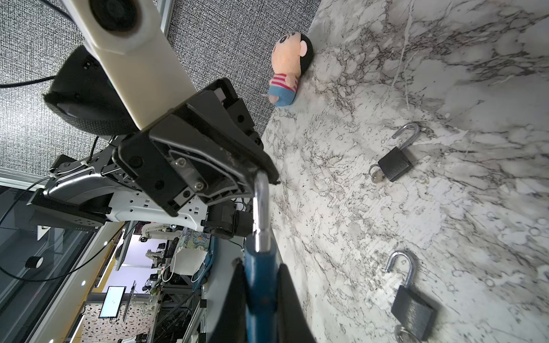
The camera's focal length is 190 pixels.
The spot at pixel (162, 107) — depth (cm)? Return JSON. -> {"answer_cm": 13.1}
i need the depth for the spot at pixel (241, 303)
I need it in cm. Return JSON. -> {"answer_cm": 6.9}
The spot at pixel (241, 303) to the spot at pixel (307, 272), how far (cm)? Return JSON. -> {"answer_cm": 29.8}
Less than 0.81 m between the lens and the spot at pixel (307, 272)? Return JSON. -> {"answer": true}
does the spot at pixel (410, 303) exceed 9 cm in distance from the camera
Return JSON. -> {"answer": true}
